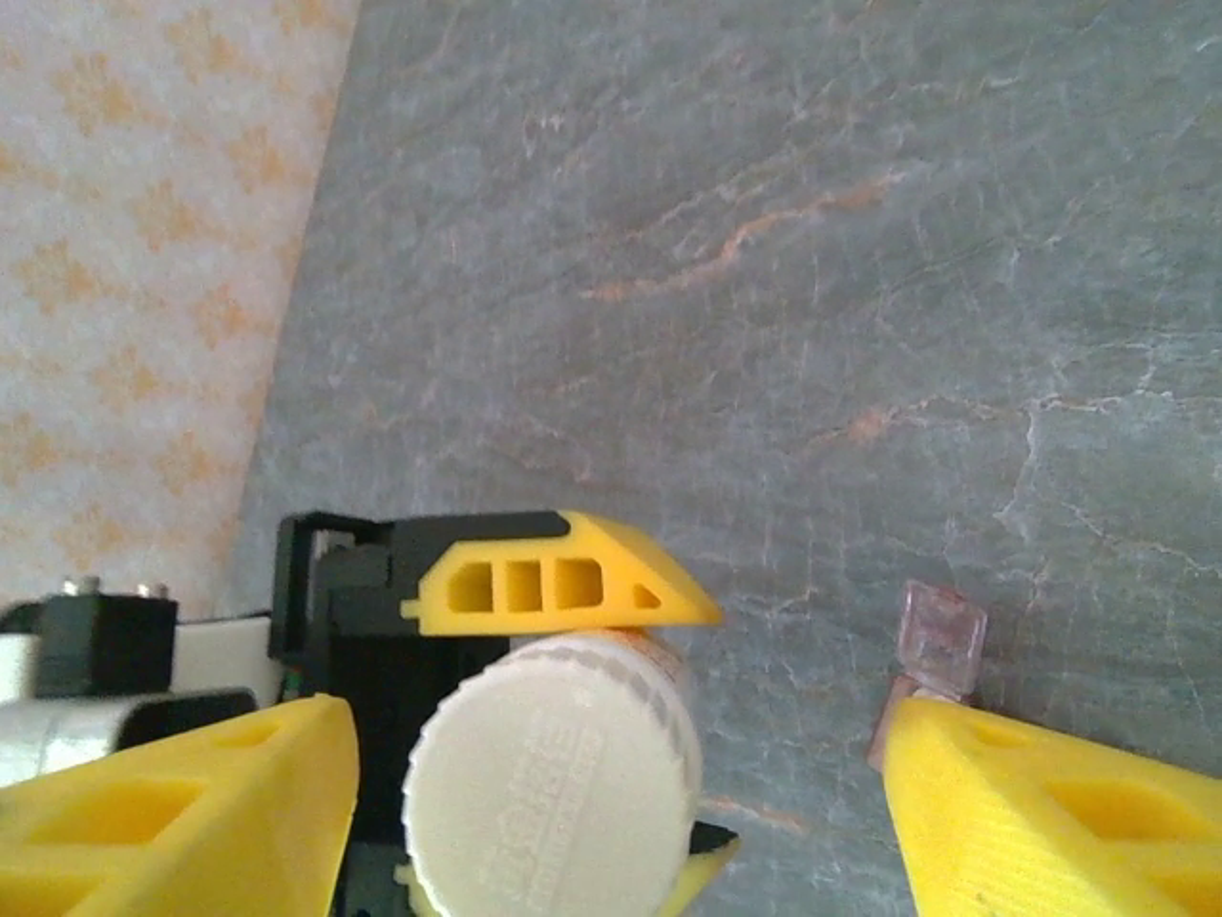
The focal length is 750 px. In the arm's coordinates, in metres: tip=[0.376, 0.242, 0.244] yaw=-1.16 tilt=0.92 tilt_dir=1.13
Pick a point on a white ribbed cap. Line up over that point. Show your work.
White ribbed cap: at (554, 784)
Spot straight below the gripper: (1037, 643)
Gap right in the picture ≈ -0.016 m
Gap up in the picture ≈ -0.008 m
Picture right, in the arm's axes = (cos(yaw), sin(yaw)) = (cos(-1.16), sin(-1.16)) = (0.399, -0.917)
Picture up, in the arm's axes = (-sin(yaw), cos(yaw)) = (0.917, 0.399)
Move = gap right × picture right + gap up × picture up = -0.016 × (0.399, -0.917) + (-0.008) × (0.917, 0.399) = (-0.014, 0.011) m
Target = tip + move = (0.376, 0.242) + (-0.014, 0.011) = (0.362, 0.253) m
Length of the move = √((-0.014)² + 0.011²) = 0.018 m
Lined up before the move (within 0.02 m)? 0.018 < 0.02, so yes
